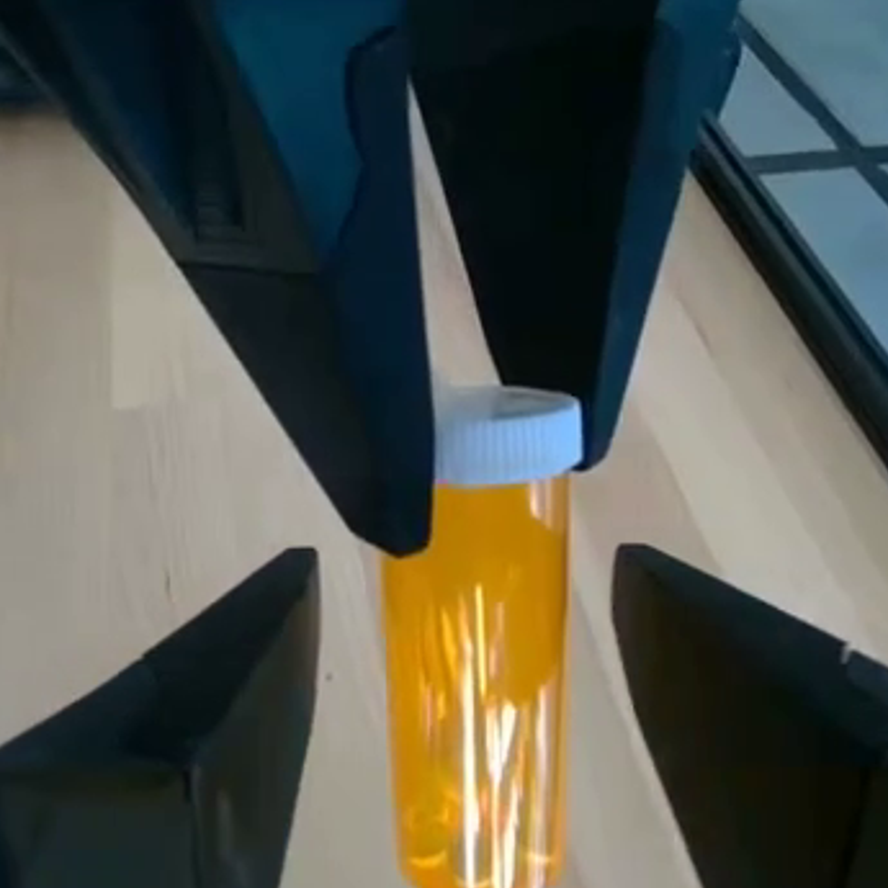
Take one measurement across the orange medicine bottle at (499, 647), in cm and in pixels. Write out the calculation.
Physical size ≈ 2.1 cm
Opposite edges: (386, 642), (563, 650)
Apparent size = sqrt((563 - 386)^2 + (650 - 642)^2) = 177 px
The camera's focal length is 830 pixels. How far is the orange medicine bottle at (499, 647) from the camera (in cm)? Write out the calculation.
Depth = focal length * physical size / apparent size = 830 * 2.1 / 177 = 9.8 cm
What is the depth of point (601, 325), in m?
0.099
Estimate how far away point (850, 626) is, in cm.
32.5
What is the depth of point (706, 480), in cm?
36.1
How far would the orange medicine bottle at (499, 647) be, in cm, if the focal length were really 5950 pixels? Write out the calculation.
Depth = focal length * physical size / apparent size = 5950 * 2.1 / 177 = 70.6 cm
